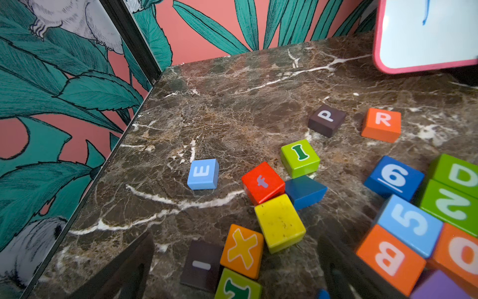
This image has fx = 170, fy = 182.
<question>Would shifting the cube at column 263, row 183 to the right be the way to align it with the stationary gripper? Write 1 for yes and 0 for no.</question>
<answer>0</answer>
<question>Does a forward move of 0.06 m take the gripper's fingertips past the blue block at column 205, row 168? Write 1 for yes and 0 for no.</question>
<answer>0</answer>
<question>Would a rightward motion of the gripper carry it away from the blue block at column 205, row 168? Write 1 for yes and 0 for no.</question>
<answer>1</answer>
<question>fingertips short of the cube at column 263, row 183 after moving the gripper 0.14 m forward? Write 1 for yes and 0 for no.</question>
<answer>0</answer>
